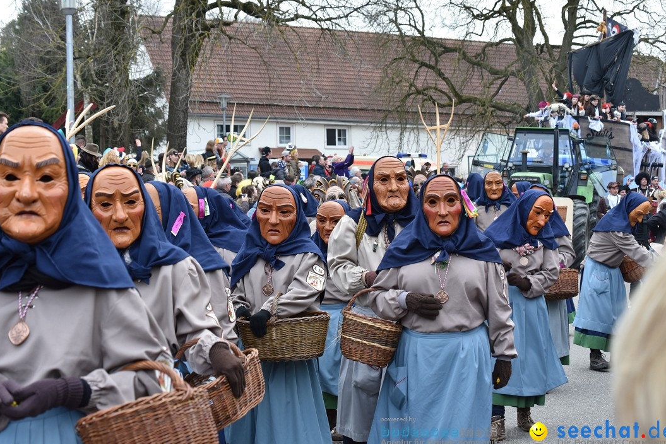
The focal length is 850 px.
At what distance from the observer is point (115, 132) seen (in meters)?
18.8

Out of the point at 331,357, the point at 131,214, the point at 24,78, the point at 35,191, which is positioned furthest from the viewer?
the point at 24,78

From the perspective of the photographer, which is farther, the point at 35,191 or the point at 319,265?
the point at 319,265

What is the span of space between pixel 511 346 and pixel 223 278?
172 centimetres

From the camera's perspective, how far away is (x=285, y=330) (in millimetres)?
4958

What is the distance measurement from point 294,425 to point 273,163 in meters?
11.0

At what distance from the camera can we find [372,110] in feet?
118

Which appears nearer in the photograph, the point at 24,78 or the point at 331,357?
the point at 331,357

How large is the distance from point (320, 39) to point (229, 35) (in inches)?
83.8

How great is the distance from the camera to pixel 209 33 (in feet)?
52.8

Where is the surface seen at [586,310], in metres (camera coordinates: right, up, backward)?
(2.76, -0.97, -9.21)

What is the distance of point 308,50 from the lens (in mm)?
17497

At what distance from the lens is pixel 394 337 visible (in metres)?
4.88

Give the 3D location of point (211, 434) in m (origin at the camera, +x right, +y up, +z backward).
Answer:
(-0.43, -0.75, -2.99)

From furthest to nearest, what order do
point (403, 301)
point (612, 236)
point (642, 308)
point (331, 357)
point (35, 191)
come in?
point (612, 236)
point (331, 357)
point (403, 301)
point (35, 191)
point (642, 308)

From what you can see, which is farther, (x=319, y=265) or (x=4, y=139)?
(x=319, y=265)

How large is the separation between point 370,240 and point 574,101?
57.3ft

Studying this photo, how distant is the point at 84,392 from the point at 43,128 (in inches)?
38.4

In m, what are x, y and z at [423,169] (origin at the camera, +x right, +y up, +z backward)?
(1.73, 1.01, -16.21)

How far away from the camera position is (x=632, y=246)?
8828 mm

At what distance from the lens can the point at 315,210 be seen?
32.5ft

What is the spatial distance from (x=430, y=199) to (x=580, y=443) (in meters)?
2.68

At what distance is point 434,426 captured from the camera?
468 centimetres
